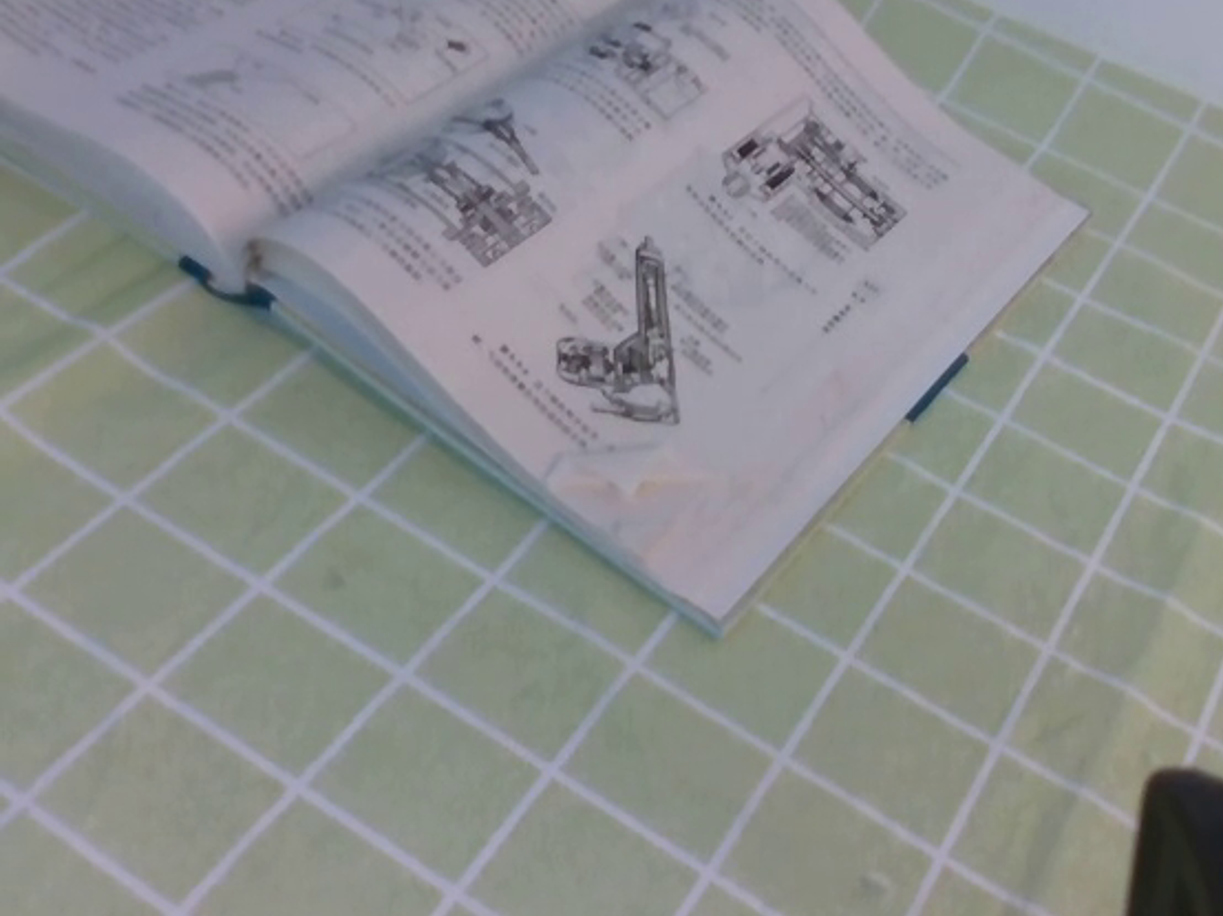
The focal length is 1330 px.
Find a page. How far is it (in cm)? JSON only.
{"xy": [678, 268], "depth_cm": 45.3}
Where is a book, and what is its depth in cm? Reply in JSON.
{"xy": [614, 208], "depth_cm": 45.3}
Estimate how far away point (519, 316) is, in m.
0.419
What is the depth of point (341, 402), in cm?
41.6
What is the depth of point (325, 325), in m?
0.413
